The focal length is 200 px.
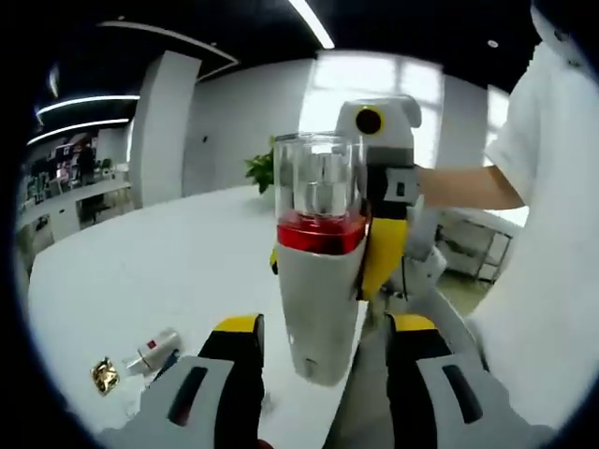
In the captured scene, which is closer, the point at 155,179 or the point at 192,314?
the point at 192,314

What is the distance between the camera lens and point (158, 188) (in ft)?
6.57

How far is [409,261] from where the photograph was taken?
1383 millimetres

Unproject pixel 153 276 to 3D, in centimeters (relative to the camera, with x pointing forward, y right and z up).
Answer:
(36.0, -41.6, -11.4)

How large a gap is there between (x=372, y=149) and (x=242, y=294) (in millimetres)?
381

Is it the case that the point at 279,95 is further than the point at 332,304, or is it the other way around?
the point at 279,95

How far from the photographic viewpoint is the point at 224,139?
8.149 ft

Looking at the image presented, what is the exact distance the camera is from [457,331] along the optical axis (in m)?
0.17

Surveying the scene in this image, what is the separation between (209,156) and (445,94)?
11.111 ft

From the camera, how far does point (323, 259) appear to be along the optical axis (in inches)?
3.16

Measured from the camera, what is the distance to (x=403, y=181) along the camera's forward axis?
0.15 m

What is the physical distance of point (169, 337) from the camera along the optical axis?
214 millimetres

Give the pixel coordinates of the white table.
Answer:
[140, 271]

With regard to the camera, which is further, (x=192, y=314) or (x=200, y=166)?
(x=200, y=166)

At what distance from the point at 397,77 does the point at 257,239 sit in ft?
7.66

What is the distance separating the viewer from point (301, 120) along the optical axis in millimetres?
2157

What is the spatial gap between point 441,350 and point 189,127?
3.85m

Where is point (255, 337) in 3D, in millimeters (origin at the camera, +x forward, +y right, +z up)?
(83, -31, -51)
